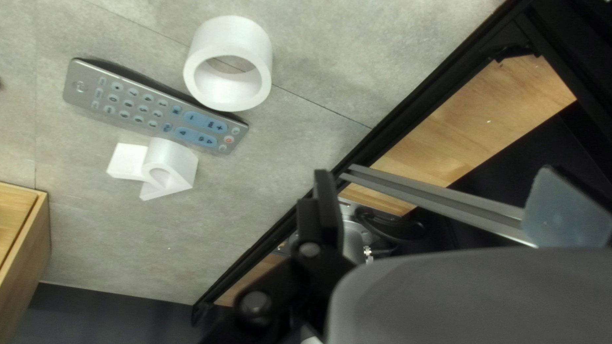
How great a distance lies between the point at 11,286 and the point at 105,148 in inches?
7.60

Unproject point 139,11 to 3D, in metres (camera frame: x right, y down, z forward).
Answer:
(-0.125, -0.121, 0.267)

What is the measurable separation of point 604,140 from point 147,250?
0.595 metres

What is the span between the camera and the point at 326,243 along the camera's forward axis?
0.113 m

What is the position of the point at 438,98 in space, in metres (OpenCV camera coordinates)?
(0.118, -0.066, 0.319)

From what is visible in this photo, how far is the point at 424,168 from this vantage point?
428mm

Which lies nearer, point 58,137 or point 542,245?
point 542,245

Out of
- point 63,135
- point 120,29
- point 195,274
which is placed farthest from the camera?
point 195,274

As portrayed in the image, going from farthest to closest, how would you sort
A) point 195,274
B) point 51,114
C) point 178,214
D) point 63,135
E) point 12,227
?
point 195,274 > point 178,214 > point 12,227 > point 63,135 > point 51,114

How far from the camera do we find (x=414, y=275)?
80 mm

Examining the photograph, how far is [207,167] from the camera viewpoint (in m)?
0.411

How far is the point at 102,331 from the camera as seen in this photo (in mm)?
763

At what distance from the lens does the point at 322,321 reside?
4.39 inches

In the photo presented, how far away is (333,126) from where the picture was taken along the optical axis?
36.6 cm

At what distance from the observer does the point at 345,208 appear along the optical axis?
0.489 m

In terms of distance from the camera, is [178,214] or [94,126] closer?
[94,126]

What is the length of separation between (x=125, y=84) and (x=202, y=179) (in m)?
0.164

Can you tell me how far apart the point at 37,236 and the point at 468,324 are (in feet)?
1.752

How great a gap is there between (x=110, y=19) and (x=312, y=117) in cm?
18.7

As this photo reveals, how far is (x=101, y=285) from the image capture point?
2.212ft

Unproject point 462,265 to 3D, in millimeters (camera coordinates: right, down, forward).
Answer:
(36, 22, 83)

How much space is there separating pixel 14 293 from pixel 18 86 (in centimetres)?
26.0

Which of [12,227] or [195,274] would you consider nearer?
[12,227]
